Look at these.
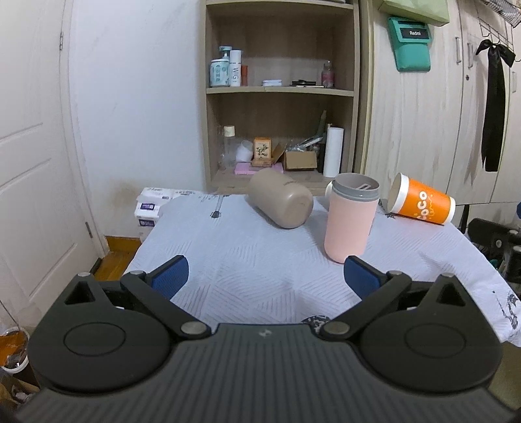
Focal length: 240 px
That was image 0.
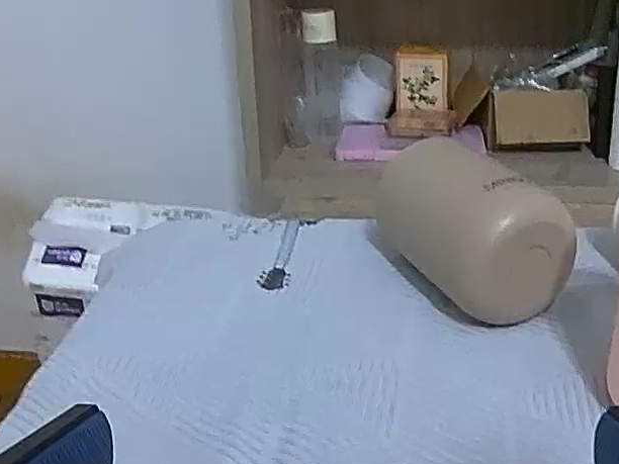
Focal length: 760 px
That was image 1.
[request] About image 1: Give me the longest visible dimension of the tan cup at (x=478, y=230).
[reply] The physical length of the tan cup at (x=478, y=230) comes to roughly 0.121 m.
